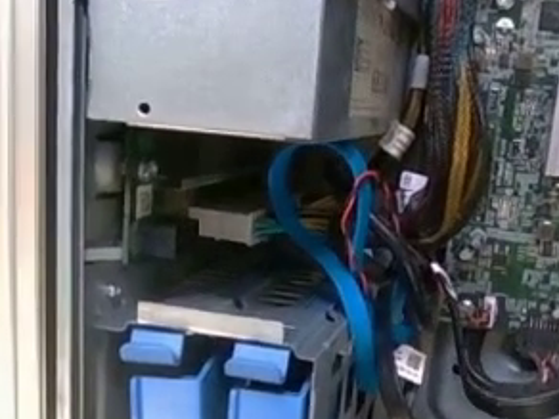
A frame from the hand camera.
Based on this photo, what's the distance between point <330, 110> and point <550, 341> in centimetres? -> The distance is about 17.2 cm.
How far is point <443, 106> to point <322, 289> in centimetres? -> Estimated: 7.4 cm.
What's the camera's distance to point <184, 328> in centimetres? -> Its depth is about 21.8 cm.
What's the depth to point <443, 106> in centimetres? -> Estimated at 24.3 cm.
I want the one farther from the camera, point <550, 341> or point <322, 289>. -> Probably point <550, 341>.
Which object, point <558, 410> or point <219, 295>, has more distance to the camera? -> Point <558, 410> is farther.
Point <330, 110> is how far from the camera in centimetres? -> About 20.4 cm.
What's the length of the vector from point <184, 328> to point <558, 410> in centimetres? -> Best guess: 18.4 cm.
